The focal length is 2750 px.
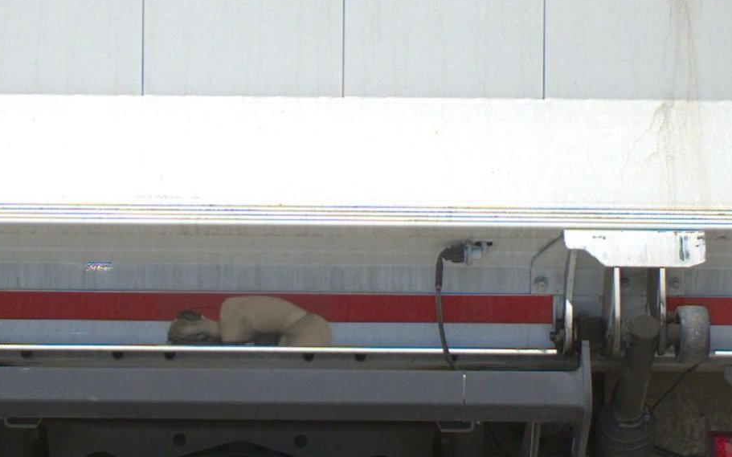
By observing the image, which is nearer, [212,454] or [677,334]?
[677,334]

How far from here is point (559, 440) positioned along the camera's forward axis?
7.10 metres

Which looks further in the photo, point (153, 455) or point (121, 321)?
point (153, 455)

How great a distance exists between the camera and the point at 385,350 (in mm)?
4811

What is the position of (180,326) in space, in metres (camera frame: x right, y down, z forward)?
(-0.32, 0.17, 4.79)

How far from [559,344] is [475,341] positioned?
0.48 ft

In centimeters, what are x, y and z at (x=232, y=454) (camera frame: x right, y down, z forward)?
(-26, 43, 532)

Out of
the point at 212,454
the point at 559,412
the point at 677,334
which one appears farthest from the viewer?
the point at 559,412

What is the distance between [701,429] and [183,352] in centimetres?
161

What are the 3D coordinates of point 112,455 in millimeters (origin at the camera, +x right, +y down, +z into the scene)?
(-481, 429, 5227)

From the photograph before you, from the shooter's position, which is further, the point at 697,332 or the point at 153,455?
the point at 153,455

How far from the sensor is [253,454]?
530 cm

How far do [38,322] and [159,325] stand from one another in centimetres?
21

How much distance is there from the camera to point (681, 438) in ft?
19.7

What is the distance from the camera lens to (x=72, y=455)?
5.14m

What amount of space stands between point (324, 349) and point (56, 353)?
19.1 inches

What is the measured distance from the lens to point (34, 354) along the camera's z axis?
499cm

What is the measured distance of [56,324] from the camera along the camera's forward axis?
4774 millimetres

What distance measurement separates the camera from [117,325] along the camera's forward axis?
4774mm

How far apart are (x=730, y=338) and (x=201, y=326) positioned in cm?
92

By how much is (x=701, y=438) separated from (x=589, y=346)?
1050 mm

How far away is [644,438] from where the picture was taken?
592cm

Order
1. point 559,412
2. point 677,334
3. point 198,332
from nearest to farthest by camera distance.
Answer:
point 677,334 < point 198,332 < point 559,412
